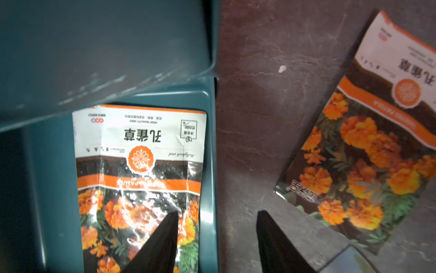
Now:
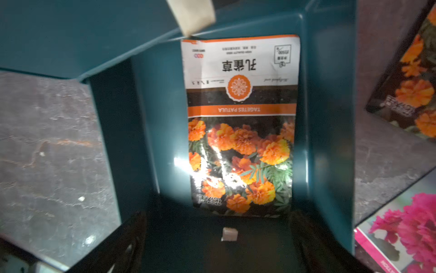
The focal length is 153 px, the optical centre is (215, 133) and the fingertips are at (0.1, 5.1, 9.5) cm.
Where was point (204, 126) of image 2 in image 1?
[102, 197]
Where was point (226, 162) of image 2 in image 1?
[123, 242]
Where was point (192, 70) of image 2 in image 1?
[88, 136]
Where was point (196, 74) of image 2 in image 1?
[92, 140]
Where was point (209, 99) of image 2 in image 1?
[107, 168]
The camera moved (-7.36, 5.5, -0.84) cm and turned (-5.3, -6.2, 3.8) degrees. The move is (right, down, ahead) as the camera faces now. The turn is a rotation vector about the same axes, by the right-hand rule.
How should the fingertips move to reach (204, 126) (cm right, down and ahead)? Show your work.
Match in image 1: (102, 197)
Lens distortion: small
With the camera's turn undone = (102, 197) rotated by (5.3, 6.2, -3.8) degrees = (132, 183)
Disparity in x = 132 - 204 = -72 px
Pixels from centre = 132 - 215 = -83 px
Depth = (focal length · move right - pixels from centre · move ahead) / disparity = (153 · (-7.36) - (-83) · (-0.84)) / (-72) = (-1126.08 - 69.72) / (-72) = -1195.8 / (-72) = 16.6 cm
Right of the camera = (x - centre x) · depth / focal length = (204 - 215) · 16.6 / 153 = -1.2 cm
Down from the camera = (y - centre y) · depth / focal length = (126 - 133) · 16.6 / 153 = -0.8 cm
From the fingertips = (right, down, depth) - fingertips = (-1.2, -0.8, 16.6) - (0.1, 5.1, 9.5) = (-1.3, -5.9, 7.1) cm
Would the fingertips close on that exact spot? no
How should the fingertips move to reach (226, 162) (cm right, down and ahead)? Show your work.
Match in image 1: (123, 242)
Lens distortion: small
With the camera's turn undone = (123, 242) rotated by (5.3, 6.2, -3.8) degrees = (155, 222)
Disparity in x = 155 - 226 = -71 px
Pixels from centre = 155 - 215 = -60 px
Depth = (focal length · move right - pixels from centre · move ahead) / disparity = (153 · (-7.36) - (-60) · (-0.84)) / (-71) = (-1126.08 - 50.4) / (-71) = -1176.48 / (-71) = 16.6 cm
Right of the camera ≈ 1.2 cm
Down from the camera ≈ 2.8 cm
From the fingertips = (right, down, depth) - fingertips = (1.2, 2.8, 16.6) - (0.1, 5.1, 9.5) = (1.1, -2.3, 7.1) cm
Would the fingertips close on that exact spot? no
